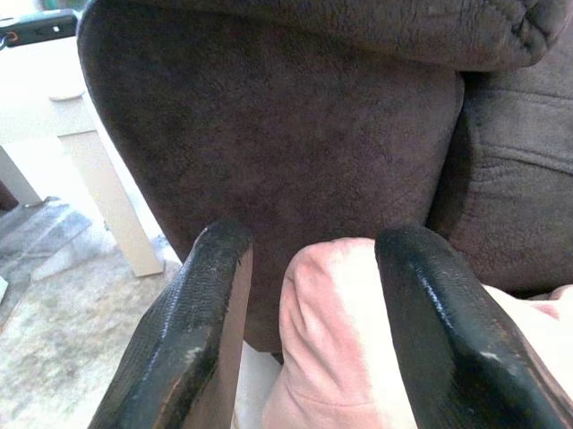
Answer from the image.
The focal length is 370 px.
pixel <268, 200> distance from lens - 260 mm
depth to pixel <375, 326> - 229 mm
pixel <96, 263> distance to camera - 705 mm
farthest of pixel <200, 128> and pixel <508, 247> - pixel <508, 247>
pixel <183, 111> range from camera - 211 mm
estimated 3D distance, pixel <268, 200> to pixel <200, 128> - 70 mm
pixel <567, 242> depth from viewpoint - 255 mm
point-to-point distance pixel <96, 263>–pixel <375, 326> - 642 mm
